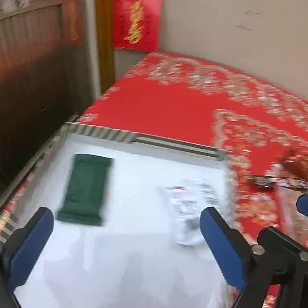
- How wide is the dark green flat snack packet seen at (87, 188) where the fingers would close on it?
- 47 millimetres.
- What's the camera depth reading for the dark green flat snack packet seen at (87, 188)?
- 214 millimetres.
